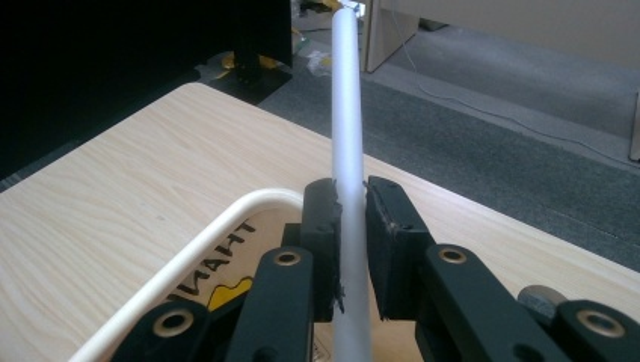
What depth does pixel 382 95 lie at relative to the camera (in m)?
1.559

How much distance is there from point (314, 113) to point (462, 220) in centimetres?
119.6

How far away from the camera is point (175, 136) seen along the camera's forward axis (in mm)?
440

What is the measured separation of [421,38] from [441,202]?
1.836 m

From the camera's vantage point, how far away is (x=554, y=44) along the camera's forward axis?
1167 mm

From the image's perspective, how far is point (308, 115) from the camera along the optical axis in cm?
146.5

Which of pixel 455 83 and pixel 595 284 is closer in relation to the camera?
pixel 595 284

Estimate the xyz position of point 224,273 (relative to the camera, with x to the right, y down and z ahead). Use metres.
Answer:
(-0.054, 0.052, 0.185)

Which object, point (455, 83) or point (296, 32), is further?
point (296, 32)

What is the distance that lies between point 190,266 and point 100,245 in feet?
0.780

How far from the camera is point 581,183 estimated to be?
3.900ft

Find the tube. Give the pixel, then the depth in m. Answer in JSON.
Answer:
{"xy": [347, 119], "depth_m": 0.114}

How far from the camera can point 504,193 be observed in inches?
45.90

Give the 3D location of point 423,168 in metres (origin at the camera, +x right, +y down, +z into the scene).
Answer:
(0.397, -0.048, 1.252)

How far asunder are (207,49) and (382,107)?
78.3 centimetres

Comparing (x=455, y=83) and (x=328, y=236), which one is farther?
(x=455, y=83)

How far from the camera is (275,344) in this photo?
47 millimetres

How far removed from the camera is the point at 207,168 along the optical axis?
0.400 meters
